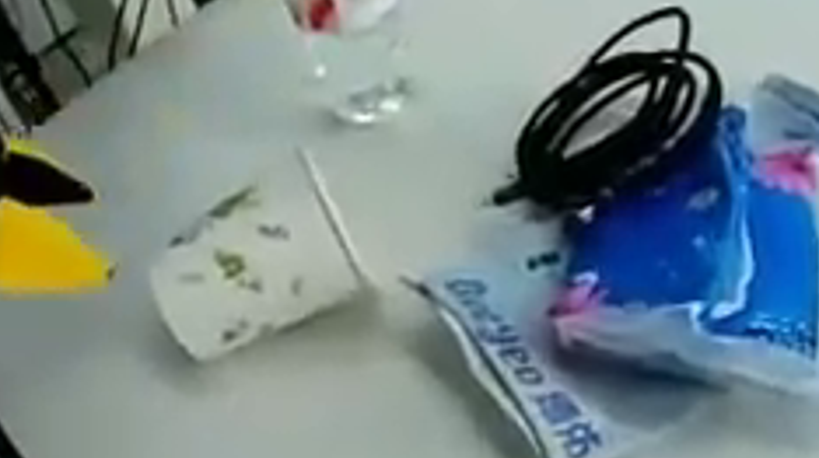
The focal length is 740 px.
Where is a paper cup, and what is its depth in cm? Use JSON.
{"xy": [267, 256], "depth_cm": 28.0}
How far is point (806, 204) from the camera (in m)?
0.245
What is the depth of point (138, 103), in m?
0.537
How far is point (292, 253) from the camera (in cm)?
27.8
